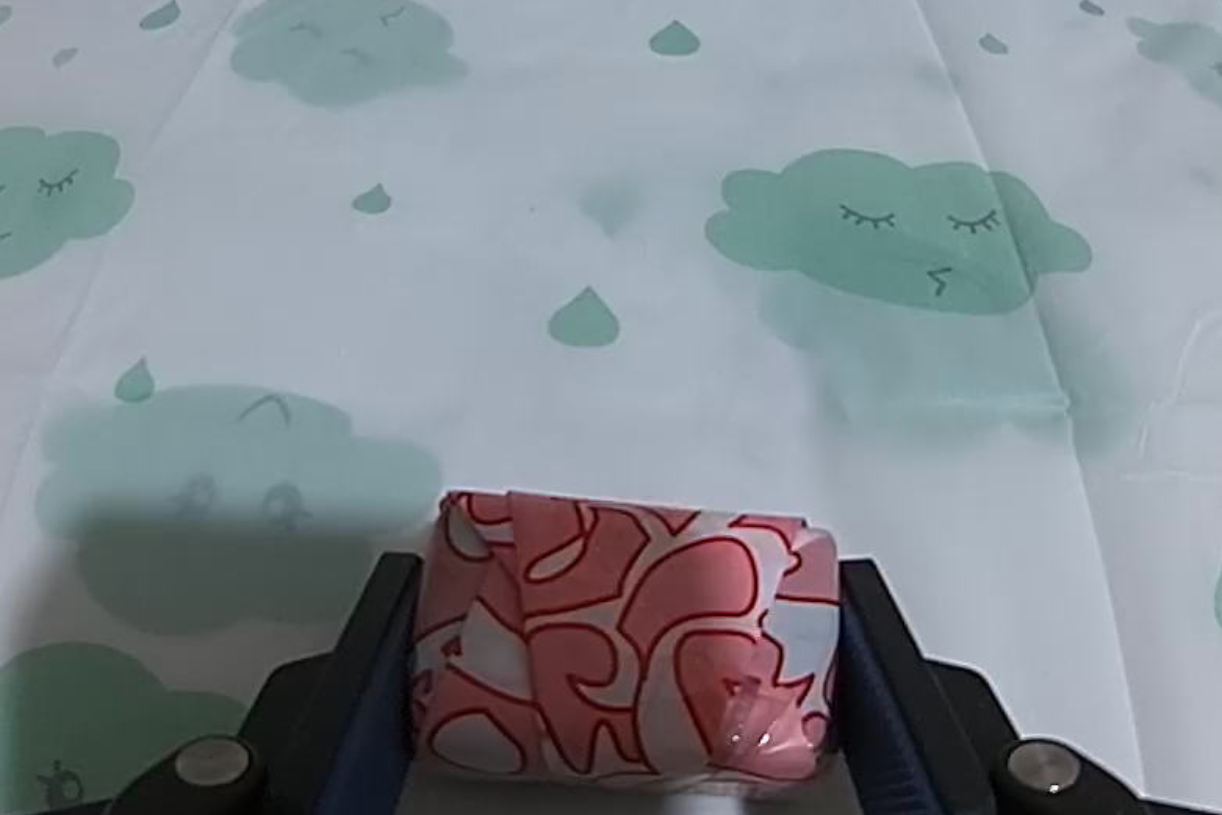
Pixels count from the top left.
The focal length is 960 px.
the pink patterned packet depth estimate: 10.0 centimeters
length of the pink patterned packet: 4.7 centimeters
